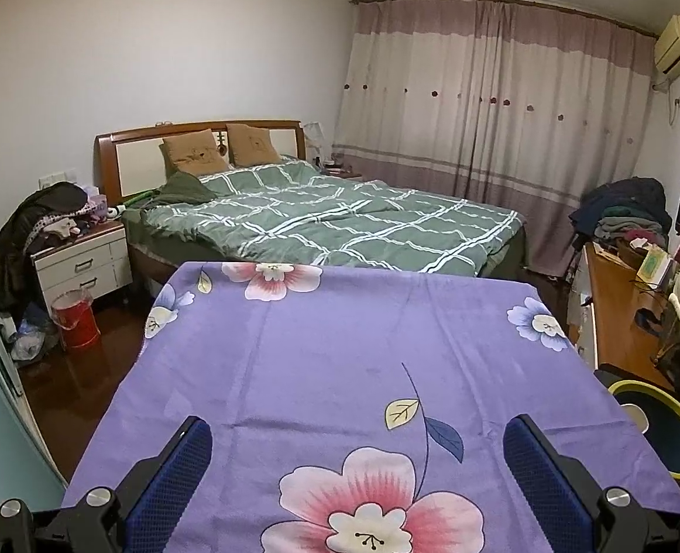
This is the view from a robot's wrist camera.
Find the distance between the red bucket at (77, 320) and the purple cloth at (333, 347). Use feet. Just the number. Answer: 5.4
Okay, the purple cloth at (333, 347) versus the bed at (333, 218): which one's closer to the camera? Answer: purple cloth
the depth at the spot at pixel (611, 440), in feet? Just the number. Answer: 0.9
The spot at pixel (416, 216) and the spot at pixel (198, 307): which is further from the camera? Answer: spot at pixel (416, 216)
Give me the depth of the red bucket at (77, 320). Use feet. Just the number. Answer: 4.7
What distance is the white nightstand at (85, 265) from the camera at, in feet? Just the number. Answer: 5.3
